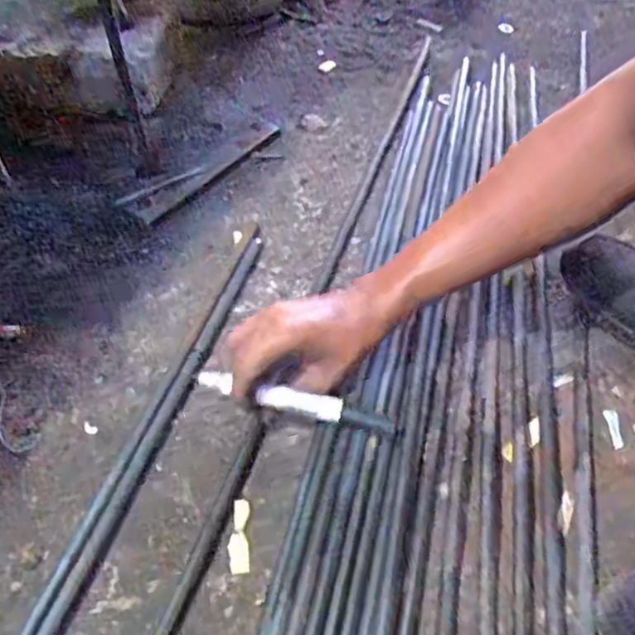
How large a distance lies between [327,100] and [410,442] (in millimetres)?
493

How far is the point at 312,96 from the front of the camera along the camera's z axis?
0.80 m

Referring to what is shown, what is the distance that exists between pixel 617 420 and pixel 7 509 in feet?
1.64

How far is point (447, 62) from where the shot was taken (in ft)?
2.82

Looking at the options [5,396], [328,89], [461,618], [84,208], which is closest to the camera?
[461,618]

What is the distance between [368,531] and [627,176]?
0.997ft

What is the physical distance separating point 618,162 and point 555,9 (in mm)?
694

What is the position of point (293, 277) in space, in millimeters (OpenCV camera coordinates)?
(-24, -40, 619)

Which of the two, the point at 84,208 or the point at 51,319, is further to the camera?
the point at 84,208

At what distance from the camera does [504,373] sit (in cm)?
54.1

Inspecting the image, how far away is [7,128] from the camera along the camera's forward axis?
2.041 ft

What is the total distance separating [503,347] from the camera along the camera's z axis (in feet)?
1.82

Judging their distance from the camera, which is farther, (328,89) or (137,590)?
(328,89)

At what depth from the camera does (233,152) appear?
72.2 centimetres

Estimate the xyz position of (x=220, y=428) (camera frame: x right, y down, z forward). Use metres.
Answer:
(-0.080, 0.092, 0.511)

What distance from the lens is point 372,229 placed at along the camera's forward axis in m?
0.64

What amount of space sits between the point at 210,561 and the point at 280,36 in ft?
2.37

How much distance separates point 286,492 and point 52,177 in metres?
0.41

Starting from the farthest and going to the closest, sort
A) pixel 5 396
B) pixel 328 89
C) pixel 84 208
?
pixel 328 89, pixel 84 208, pixel 5 396

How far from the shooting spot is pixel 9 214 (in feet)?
2.00

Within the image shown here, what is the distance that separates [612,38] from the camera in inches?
37.70

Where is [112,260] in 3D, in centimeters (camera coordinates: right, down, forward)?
(-20.3, -5.6, 61.4)

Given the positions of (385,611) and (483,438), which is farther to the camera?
(483,438)
